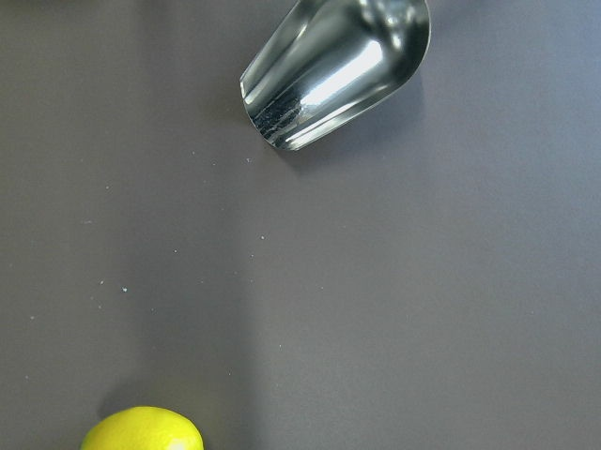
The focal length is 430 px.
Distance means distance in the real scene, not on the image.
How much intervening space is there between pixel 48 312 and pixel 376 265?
26.7 centimetres

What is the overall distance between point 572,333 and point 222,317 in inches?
10.81

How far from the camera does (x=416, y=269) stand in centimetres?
34.1

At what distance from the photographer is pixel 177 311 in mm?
348

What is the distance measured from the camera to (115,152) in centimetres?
34.9

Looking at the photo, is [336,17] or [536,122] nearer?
[336,17]

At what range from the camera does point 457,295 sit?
0.340m

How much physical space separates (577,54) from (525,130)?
72mm

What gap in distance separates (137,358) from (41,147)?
0.615 feet

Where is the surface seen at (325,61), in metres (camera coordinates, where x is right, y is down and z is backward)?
(0.017, -0.119, -0.319)

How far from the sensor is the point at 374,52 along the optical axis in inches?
12.45

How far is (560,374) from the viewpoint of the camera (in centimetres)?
33.8

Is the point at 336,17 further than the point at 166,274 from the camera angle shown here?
No

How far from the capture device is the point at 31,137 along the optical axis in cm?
35.1

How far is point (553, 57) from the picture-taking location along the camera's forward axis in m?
0.336

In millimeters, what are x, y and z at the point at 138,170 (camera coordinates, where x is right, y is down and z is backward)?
(-131, -43, -348)

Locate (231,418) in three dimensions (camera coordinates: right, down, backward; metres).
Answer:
(-0.056, 0.156, -0.347)

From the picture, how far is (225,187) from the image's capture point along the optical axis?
1.135 feet

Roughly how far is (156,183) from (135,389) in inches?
6.59

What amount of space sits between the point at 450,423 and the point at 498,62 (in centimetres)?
28.6

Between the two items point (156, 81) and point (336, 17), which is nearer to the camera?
point (336, 17)
